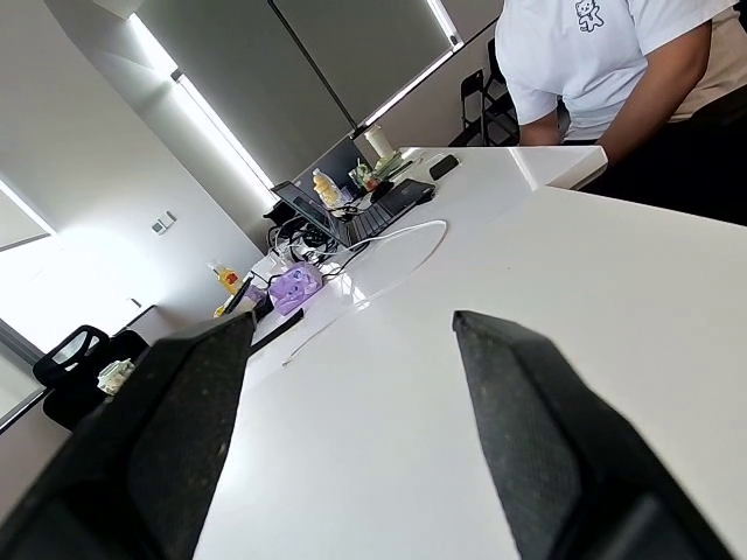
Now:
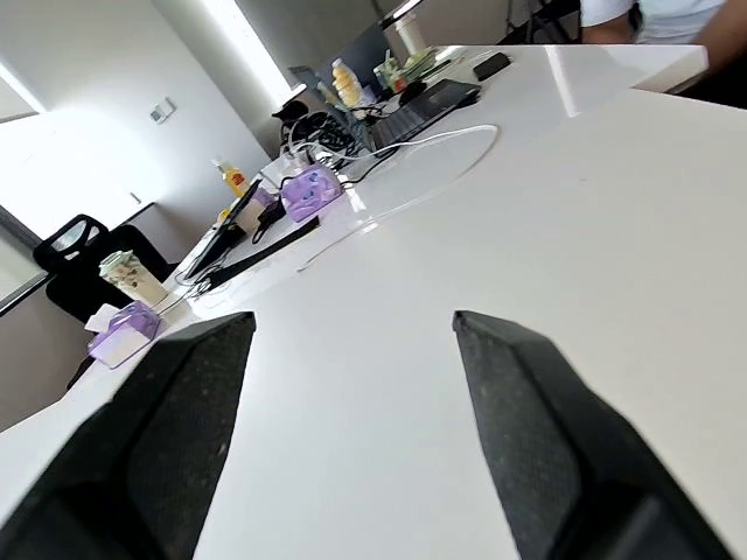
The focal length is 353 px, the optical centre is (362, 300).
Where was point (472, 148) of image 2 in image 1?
[429, 240]
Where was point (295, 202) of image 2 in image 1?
[282, 297]
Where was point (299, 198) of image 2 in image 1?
[285, 294]
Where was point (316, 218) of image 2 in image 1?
[301, 311]
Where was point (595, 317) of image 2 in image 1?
hidden
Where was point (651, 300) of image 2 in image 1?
hidden
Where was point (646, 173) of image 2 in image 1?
[558, 260]
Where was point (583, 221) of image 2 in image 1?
[513, 304]
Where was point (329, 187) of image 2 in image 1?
[311, 281]
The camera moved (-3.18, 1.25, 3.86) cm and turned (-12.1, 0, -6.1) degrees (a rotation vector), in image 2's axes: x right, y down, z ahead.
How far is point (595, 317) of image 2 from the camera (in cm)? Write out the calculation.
Same point in image 1: hidden, so can't triangulate
Depth ~ 20.5 cm
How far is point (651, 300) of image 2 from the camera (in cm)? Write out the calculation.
Same point in image 1: hidden, so can't triangulate
Depth ~ 19.4 cm
